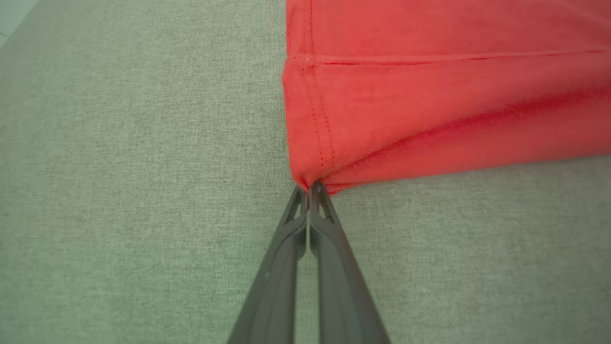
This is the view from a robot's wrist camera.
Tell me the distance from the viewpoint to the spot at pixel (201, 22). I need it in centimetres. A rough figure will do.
16
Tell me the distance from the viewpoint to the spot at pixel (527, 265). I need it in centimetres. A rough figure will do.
10
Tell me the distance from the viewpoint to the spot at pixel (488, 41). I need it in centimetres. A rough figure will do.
13
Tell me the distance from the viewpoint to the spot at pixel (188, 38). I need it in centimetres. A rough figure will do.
15
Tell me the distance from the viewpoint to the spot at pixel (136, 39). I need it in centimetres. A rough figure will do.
16
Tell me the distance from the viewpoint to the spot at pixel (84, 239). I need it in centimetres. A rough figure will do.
12
